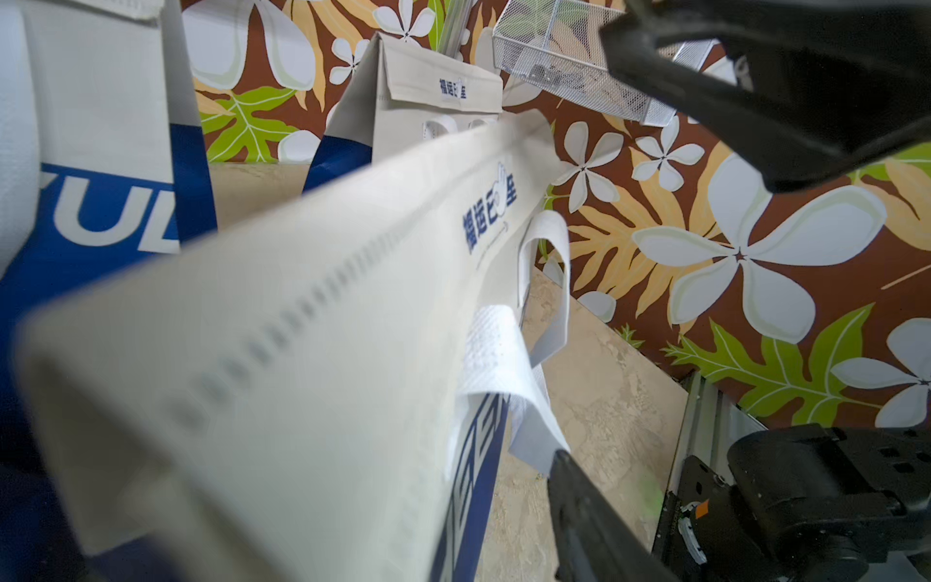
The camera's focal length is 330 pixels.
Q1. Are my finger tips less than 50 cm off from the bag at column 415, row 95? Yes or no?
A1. yes

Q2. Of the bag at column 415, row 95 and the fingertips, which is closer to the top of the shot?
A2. the bag at column 415, row 95

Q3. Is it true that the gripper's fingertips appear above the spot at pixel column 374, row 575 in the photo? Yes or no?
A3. yes

